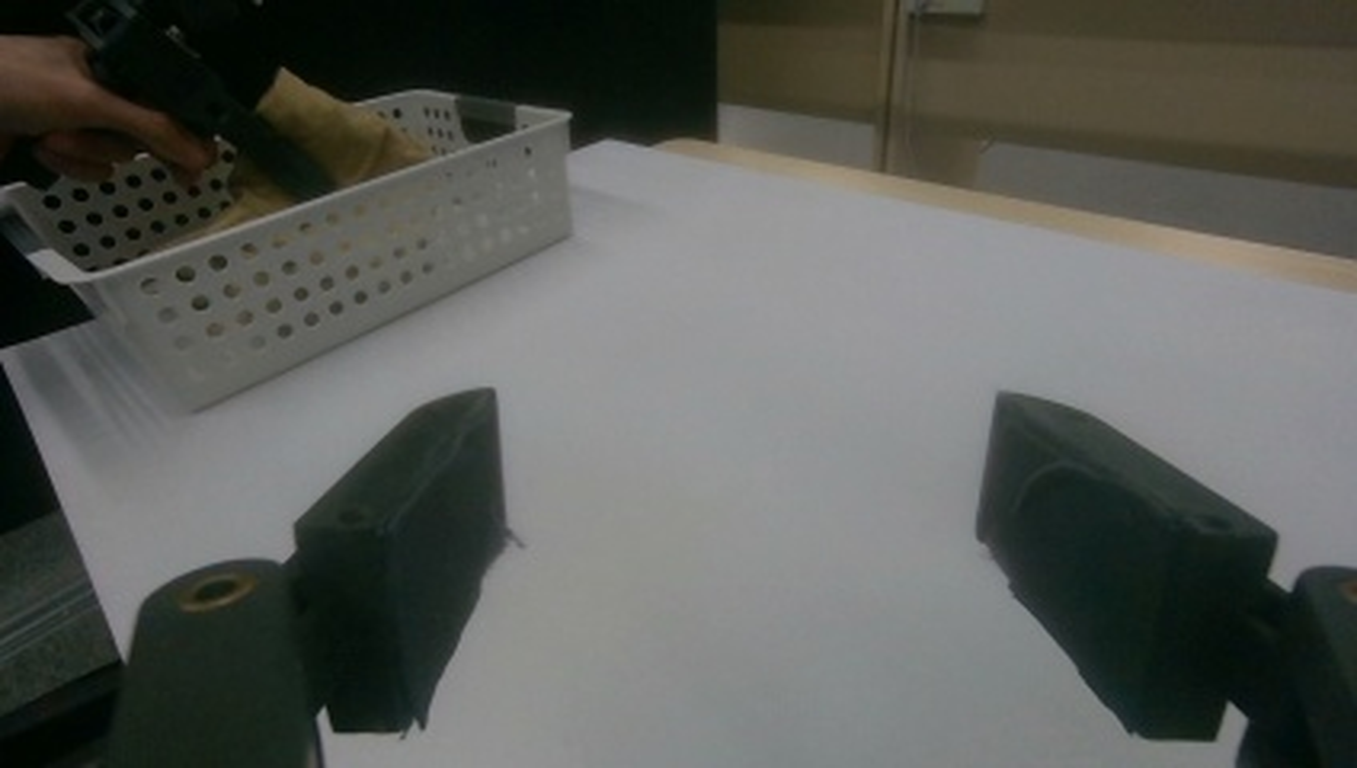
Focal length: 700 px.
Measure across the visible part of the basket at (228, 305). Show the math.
True size ~ 26.8 cm
Edges: (88, 301), (564, 187)
Apparent size = sqrt((564 - 88)**2 + (301 - 187)**2) = 489 px
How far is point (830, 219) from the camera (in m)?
0.490
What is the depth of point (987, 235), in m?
0.452
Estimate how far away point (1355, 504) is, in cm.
24.8
